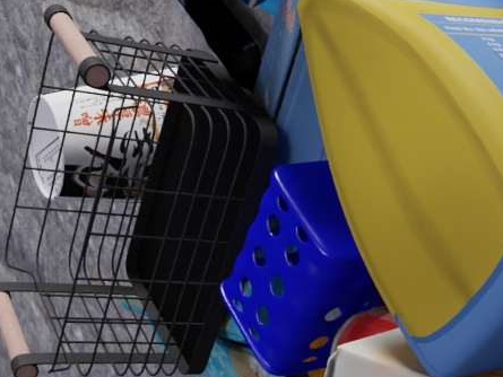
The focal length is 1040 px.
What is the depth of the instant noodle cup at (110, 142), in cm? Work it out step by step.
Opposite edges: (29, 134), (160, 134)
True size ≈ 11.0 cm
Size in the image = 160 − 29 = 131 px
Depth = focal length × true size ÷ size in the image = 1040 × 11.0 ÷ 131 = 87.3 cm
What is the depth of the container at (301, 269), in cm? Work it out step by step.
Opposite edges: (260, 202), (325, 366)
True size ≈ 11.3 cm
Size in the image = √((325 − 260)² + (366 − 202)²) = 176 px
Depth = focal length × true size ÷ size in the image = 1040 × 11.3 ÷ 176 = 66.8 cm
